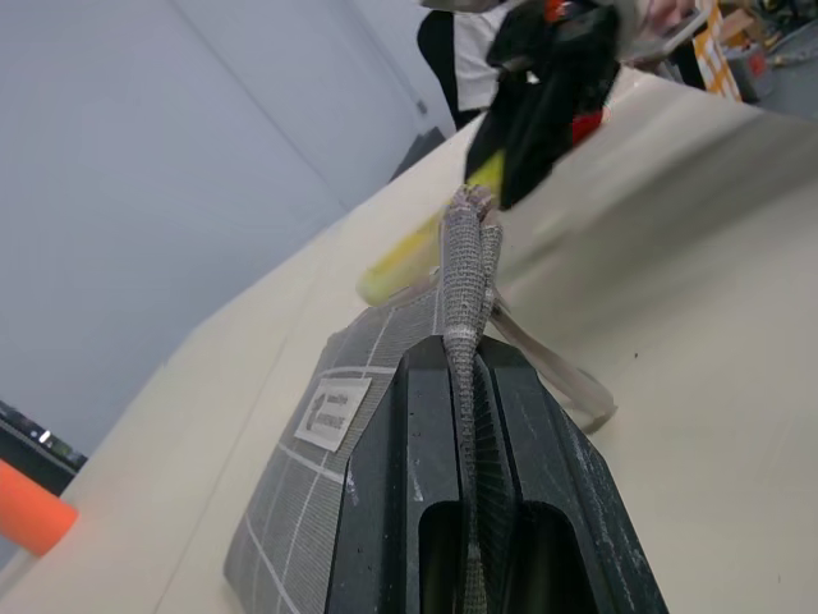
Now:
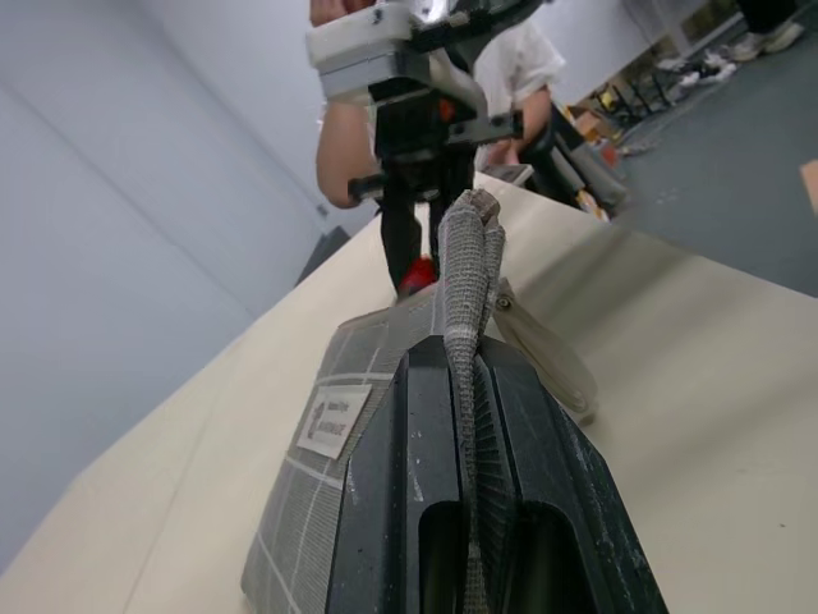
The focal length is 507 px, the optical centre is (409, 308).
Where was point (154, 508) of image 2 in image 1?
[243, 378]
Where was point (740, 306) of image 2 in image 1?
out of view
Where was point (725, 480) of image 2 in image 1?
out of view
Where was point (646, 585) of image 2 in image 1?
on the gripper
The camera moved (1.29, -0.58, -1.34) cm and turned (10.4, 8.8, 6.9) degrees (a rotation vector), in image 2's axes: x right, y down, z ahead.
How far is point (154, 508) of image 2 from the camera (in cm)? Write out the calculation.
Same point in image 1: (243, 378)
Lens distortion: small
Corrected for the turn = (243, 378) rotated by (-10.4, -8.8, -6.9) degrees = (158, 511)
Disparity in x = 158 - 154 = 4 px, too small to triangulate
Depth ≈ 45.7 cm
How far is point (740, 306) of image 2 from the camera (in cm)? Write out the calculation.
Same point in image 1: out of view, so can't triangulate
Depth ≈ 17.9 cm
